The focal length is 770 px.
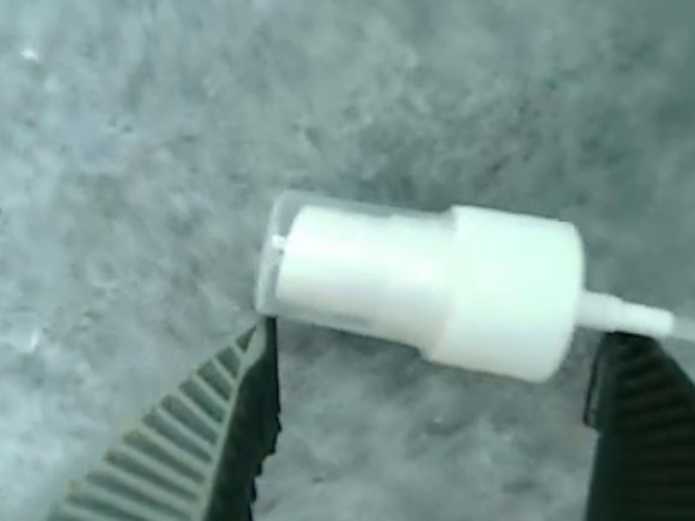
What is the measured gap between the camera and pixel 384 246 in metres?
0.114

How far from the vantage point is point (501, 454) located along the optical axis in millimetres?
142

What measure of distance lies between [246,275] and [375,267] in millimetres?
24

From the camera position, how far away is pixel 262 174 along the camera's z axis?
118 mm

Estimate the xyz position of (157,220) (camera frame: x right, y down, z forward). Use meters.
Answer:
(-0.030, -0.006, 0.122)

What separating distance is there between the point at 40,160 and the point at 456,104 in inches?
2.48

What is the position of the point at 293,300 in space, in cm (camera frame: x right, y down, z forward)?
(-0.8, 0.6, 11.7)

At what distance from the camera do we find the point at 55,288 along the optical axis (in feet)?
0.424

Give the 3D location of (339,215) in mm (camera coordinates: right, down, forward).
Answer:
(-1, -7, 115)

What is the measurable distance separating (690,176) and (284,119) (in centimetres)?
6.1

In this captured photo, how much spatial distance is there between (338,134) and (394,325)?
0.098ft

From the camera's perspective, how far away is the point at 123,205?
0.121m

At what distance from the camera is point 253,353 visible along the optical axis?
118 mm

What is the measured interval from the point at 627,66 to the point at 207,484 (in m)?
0.079

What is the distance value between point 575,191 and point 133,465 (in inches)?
2.91

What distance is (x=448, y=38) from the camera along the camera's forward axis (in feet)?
0.354

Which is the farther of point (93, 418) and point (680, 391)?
point (93, 418)

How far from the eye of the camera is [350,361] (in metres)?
0.132

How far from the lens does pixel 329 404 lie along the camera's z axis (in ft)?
0.450
